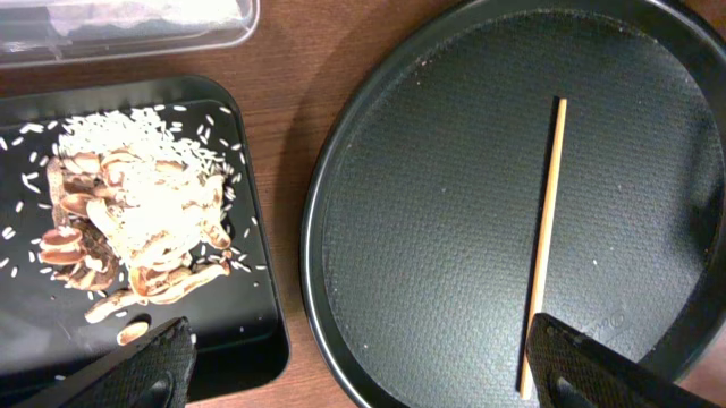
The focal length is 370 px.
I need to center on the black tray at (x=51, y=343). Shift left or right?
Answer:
left
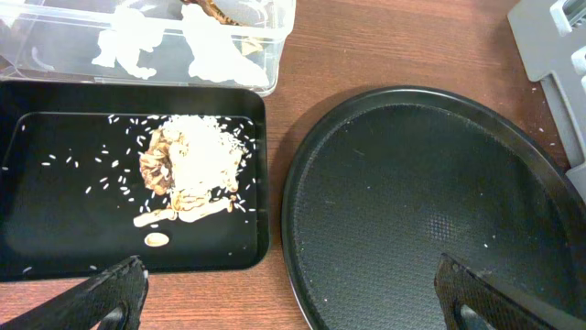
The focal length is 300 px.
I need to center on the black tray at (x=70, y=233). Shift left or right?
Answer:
left
